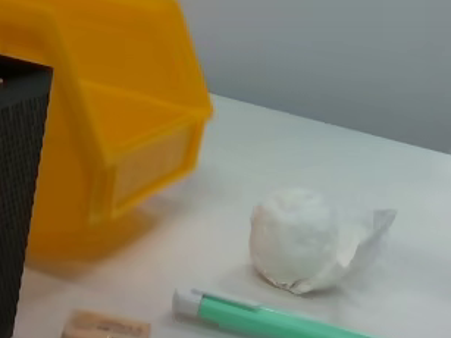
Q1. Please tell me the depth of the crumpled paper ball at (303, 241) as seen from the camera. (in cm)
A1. 41.9 centimetres

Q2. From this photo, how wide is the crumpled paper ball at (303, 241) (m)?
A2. 0.056 metres

